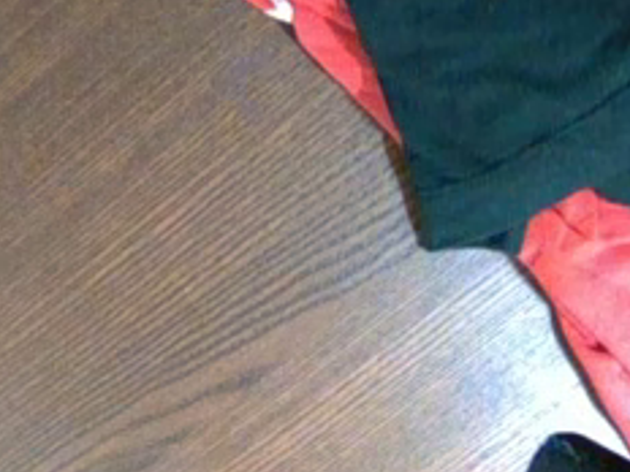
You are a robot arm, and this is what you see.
Operator: Is point column 278, row 280 less than 0.48 meters away from where the picture was taken?
Robot: yes
Operator: From the camera, how far is point column 153, row 259, in meters?
Robot: 0.316
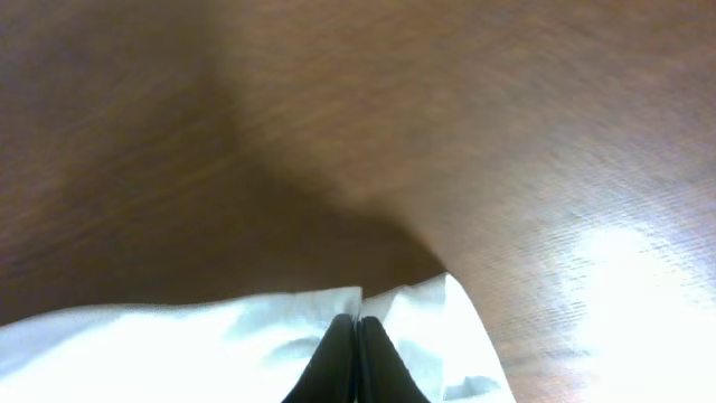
Operator: Is point column 515, row 82 less than 0.09 meters away from where the picture was taken?
Robot: no
Operator: From the camera, how far is point column 140, row 57, in meters?
Robot: 0.180
